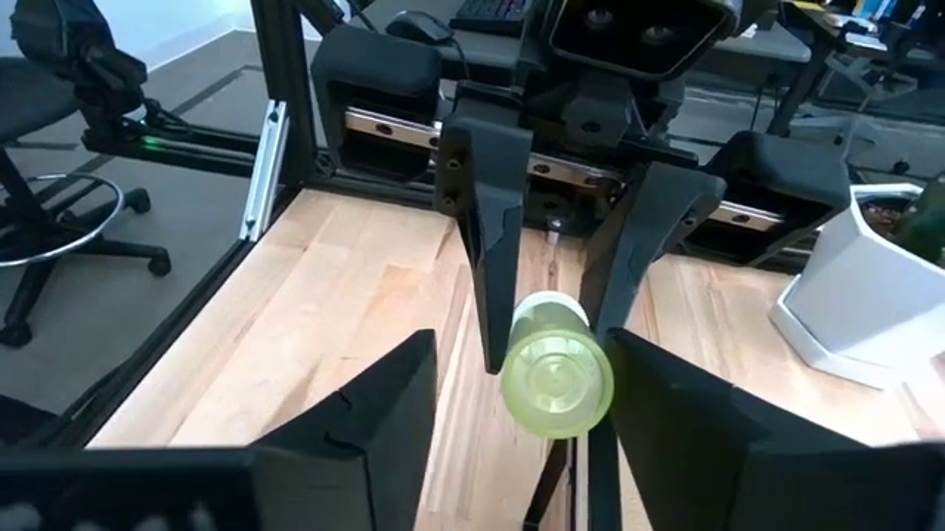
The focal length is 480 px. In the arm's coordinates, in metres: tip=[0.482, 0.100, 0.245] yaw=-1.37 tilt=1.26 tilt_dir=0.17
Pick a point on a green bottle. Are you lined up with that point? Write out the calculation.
Green bottle: at (555, 368)
Where the gripper would land if it went straight down: (528, 347)
Error right in the image ≈ 0.003 m
Error up in the image ≈ -0.017 m
Image right, in the arm's axes = (cos(yaw), sin(yaw)) = (cos(-1.37), sin(-1.37)) = (0.199, -0.980)
Image up, in the arm's axes = (-sin(yaw), cos(yaw)) = (0.980, 0.199)
Move = error right × image right + error up × image up = 0.003 × (0.199, -0.980) + (-0.017) × (0.980, 0.199) = (-0.016, -0.006) m
Target = tip + move = (0.482, 0.100) + (-0.016, -0.006) = (0.466, 0.094) m
Distance to move = √((-0.016)² + (-0.006)²) = 0.017 m
Lined up (within 0.02 m)? 0.017 < 0.02, so yes
